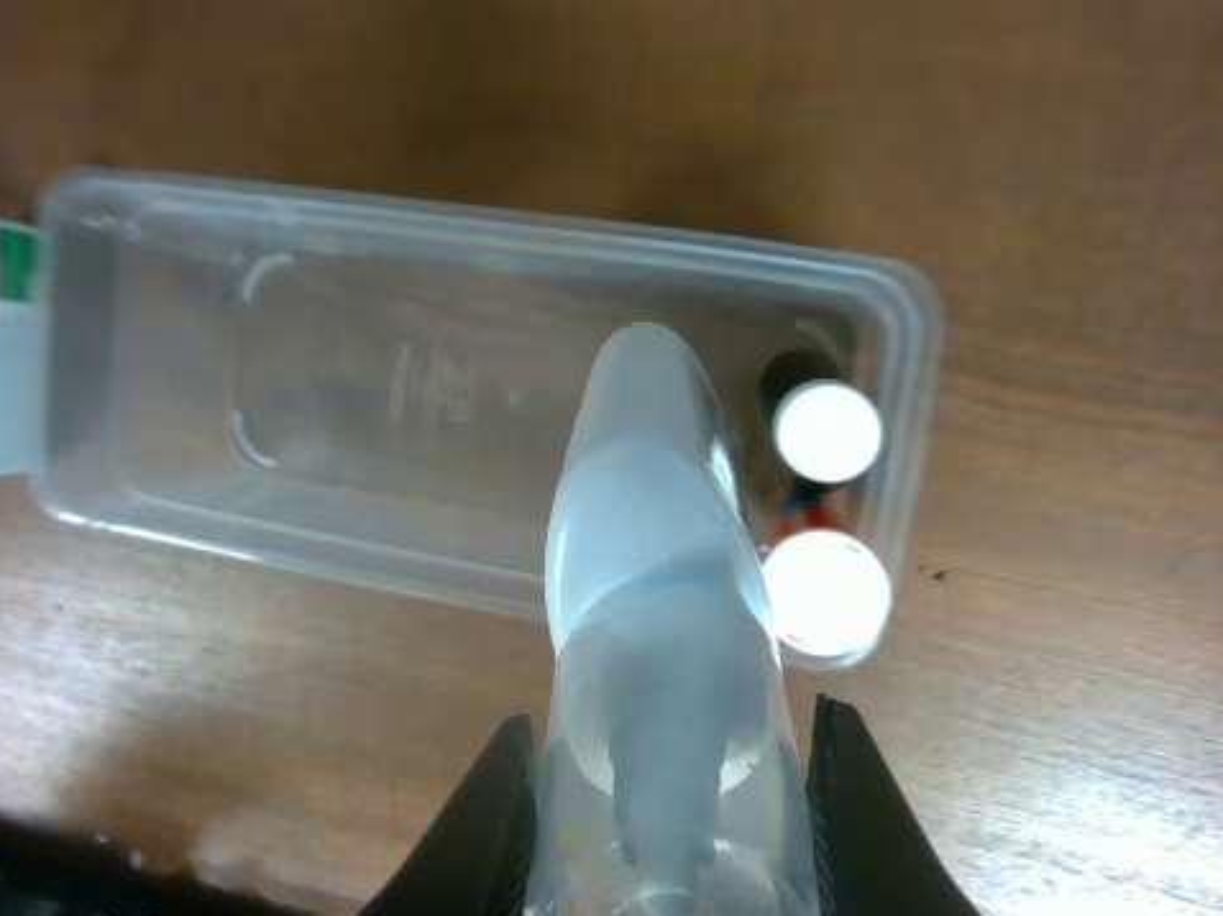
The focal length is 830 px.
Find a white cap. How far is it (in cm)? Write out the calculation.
Location: (827, 420)
Edge pixels: (790, 395), (864, 469)
Size in pixels = √((864 - 790)² + (469 - 395)²) = 105 px
Physical size ≈ 3.1 cm
Distance from the camera = focal length × physical size / size in pixels = 830 × 3.1 / 105 = 24.5 cm
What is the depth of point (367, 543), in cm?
40.2
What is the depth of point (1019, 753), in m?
0.36
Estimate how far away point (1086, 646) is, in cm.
35.0
